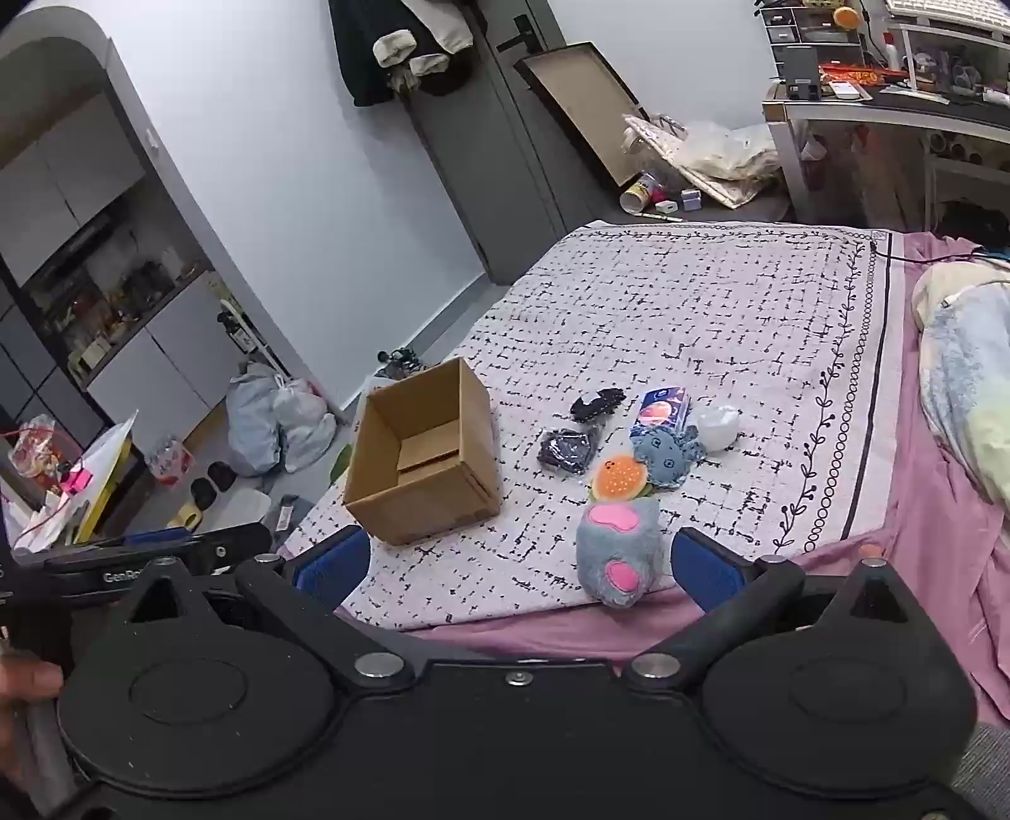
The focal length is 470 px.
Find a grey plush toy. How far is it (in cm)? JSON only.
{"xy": [618, 559], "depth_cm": 33.5}
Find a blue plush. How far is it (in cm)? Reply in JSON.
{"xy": [664, 451], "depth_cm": 43.6}
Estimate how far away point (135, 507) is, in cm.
208.1
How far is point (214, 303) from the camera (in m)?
2.15
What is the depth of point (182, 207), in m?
1.15
